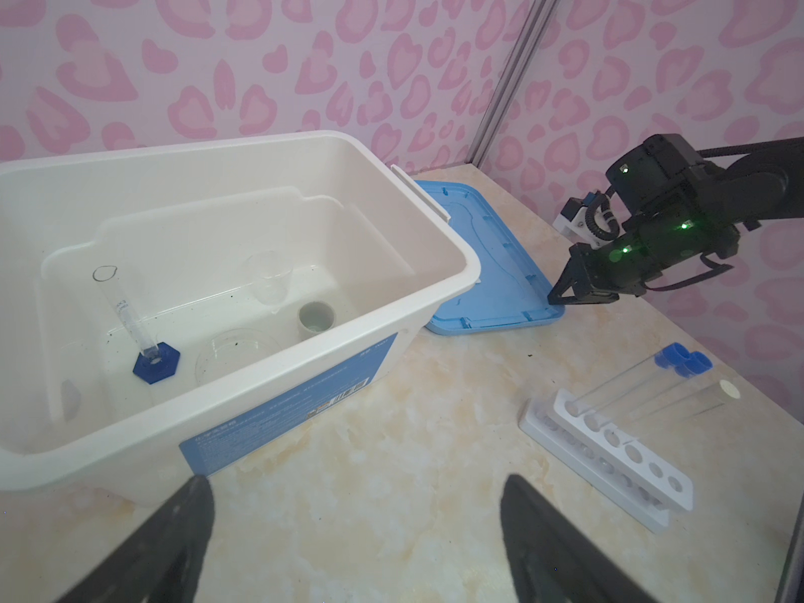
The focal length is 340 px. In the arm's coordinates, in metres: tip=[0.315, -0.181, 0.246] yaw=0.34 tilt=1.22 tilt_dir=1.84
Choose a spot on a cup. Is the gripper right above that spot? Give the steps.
Cup: pixel (315, 315)
Spot straight below the gripper: (291, 587)
Offset right in the image ≈ 0.000 m
Offset up in the image ≈ 0.238 m
Image right, in the arm's axes = (cos(yaw), sin(yaw)) = (cos(0.34), sin(0.34)) = (0.943, 0.333)
Image up, in the arm's axes = (-sin(yaw), cos(yaw)) = (-0.333, 0.943)
Move = offset right · image right + offset up · image up = 0.000 · (0.943, 0.333) + 0.238 · (-0.333, 0.943) = (-0.079, 0.224) m
Target = tip + move = (0.315, -0.181) + (-0.079, 0.224) = (0.236, 0.043) m
Length of the move = √((-0.079)² + 0.224²) = 0.238 m
Lined up (within 0.02 m)? 0.238 ≥ 0.02, so no
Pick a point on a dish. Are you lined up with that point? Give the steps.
Dish: pixel (238, 350)
Spot straight below the gripper: (291, 587)
Offset right in the image ≈ -0.081 m
Offset up in the image ≈ 0.194 m
Image right, in the arm's axes = (cos(yaw), sin(yaw)) = (cos(0.34), sin(0.34)) = (0.943, 0.333)
Image up, in the arm's axes = (-sin(yaw), cos(yaw)) = (-0.333, 0.943)
Move = offset right · image right + offset up · image up = -0.081 · (0.943, 0.333) + 0.194 · (-0.333, 0.943) = (-0.141, 0.156) m
Target = tip + move = (0.315, -0.181) + (-0.141, 0.156) = (0.174, -0.025) m
Length of the move = √((-0.141)² + 0.156²) = 0.210 m
Lined up (within 0.02 m)? 0.210 ≥ 0.02, so no
